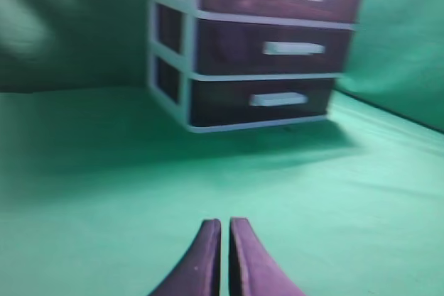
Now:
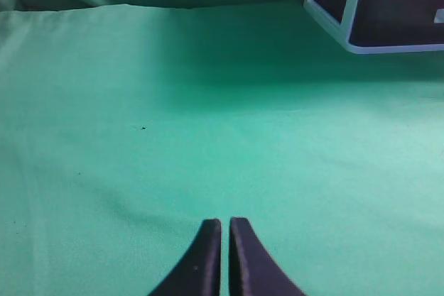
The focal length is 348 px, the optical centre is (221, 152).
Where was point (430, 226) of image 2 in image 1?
hidden
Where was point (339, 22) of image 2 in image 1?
[178, 106]
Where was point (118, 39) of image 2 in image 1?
out of view
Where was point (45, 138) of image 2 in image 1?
out of view
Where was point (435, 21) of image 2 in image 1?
[250, 104]
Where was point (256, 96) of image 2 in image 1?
[100, 182]
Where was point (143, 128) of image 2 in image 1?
out of view
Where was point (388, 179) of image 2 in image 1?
hidden
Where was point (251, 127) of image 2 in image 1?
[95, 215]
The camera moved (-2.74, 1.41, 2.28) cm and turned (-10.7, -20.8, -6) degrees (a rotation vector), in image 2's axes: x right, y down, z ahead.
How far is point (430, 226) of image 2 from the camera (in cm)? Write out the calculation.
In image 1: hidden, so can't triangulate
Depth ≈ 28.4 cm
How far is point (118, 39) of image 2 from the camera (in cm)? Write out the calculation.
In image 1: out of view, so can't triangulate
Depth ≈ 55.7 cm
